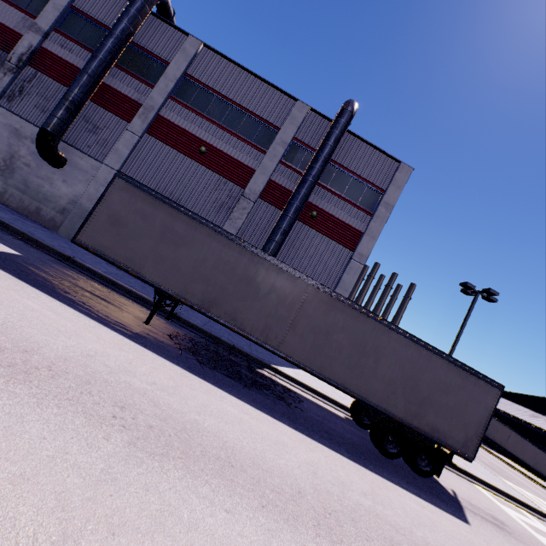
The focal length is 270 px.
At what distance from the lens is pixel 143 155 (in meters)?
16.8

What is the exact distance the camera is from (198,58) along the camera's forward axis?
694 inches

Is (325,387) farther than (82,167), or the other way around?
(82,167)

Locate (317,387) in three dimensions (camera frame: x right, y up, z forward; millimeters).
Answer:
(2105, -5392, 12828)

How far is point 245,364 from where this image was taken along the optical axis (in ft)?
35.8

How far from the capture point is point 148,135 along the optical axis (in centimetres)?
1694

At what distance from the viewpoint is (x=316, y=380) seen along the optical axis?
14656mm

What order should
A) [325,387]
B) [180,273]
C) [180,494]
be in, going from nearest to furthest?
[180,494], [180,273], [325,387]

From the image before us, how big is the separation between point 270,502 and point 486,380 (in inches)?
366

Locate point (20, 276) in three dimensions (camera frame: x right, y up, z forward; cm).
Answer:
(-668, -10, 721)

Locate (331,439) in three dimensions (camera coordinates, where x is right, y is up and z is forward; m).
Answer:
(1.69, -4.81, 7.88)

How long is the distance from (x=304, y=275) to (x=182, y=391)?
528 centimetres

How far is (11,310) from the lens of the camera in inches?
209

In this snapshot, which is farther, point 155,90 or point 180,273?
point 155,90

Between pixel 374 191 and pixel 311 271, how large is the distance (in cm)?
700

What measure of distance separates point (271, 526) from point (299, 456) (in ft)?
7.92

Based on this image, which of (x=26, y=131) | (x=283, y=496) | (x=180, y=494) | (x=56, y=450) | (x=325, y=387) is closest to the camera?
(x=56, y=450)

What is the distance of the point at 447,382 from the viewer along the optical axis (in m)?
9.40

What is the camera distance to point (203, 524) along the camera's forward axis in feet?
10.0

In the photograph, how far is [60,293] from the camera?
7605 millimetres

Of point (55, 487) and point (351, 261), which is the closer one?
point (55, 487)

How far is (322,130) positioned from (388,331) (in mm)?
14383

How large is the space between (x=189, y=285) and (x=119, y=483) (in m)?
6.49
